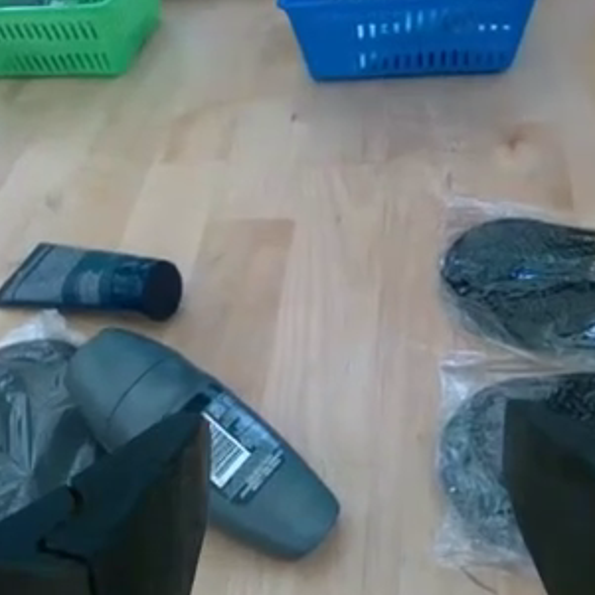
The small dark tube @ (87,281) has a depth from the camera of 29.2 centimetres.
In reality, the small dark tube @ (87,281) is 3.0 centimetres wide.
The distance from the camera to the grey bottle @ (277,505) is 21.0 centimetres.
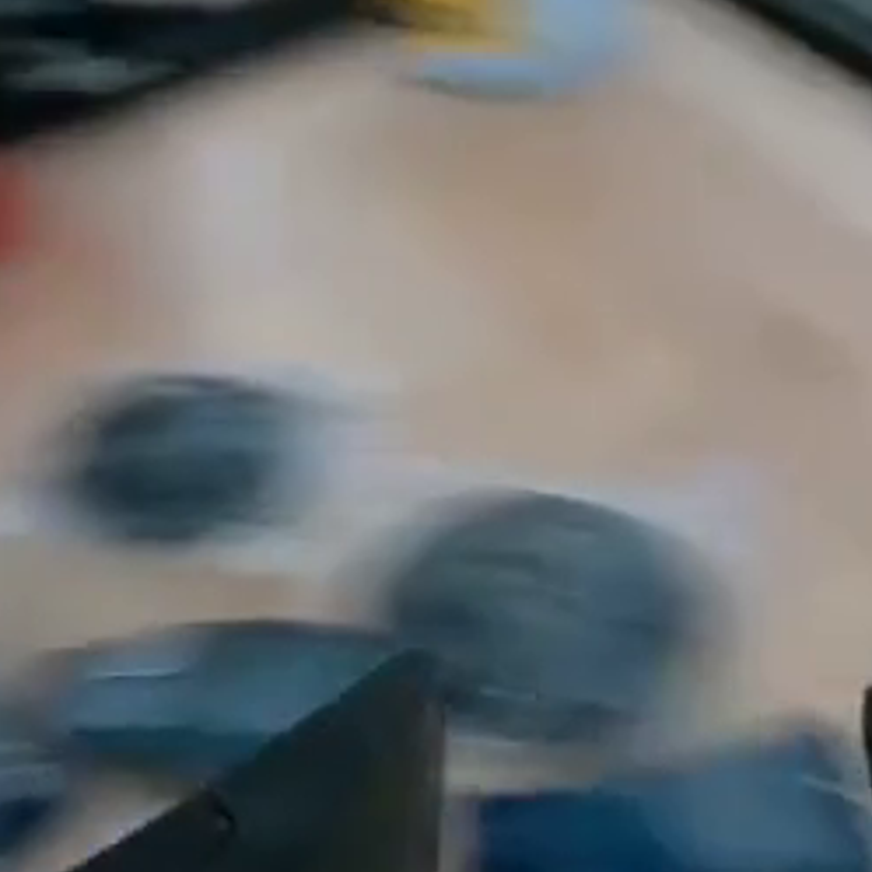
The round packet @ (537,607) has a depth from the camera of 30.3 centimetres.
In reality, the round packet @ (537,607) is 8.5 centimetres wide.
